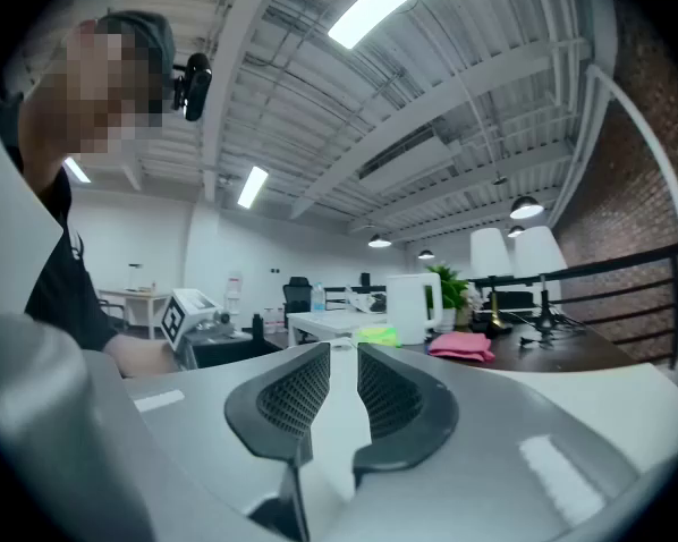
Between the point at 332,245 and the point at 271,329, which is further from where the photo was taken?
the point at 332,245

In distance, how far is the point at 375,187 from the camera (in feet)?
9.208

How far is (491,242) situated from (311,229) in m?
4.006

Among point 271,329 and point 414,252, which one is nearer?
point 271,329

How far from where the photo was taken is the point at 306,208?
3.428m

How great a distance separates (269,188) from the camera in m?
3.161

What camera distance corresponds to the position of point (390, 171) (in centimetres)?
236.4

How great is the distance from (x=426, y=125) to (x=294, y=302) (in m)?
3.203

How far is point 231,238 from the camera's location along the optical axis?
3.218m

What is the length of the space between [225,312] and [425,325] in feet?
1.802

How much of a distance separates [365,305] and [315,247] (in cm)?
314.2

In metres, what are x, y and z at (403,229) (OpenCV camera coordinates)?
(1.898, -1.217, 4.810)

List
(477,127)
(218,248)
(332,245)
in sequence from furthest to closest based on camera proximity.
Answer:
(332,245) > (218,248) > (477,127)

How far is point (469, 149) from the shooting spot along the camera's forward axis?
6.279ft

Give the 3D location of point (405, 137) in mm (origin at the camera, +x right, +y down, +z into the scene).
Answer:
(916, -1844, 1907)

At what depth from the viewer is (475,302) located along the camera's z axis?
0.633 m

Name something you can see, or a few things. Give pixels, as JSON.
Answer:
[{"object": "holder", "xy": [221, 349]}]

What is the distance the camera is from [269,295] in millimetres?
3585
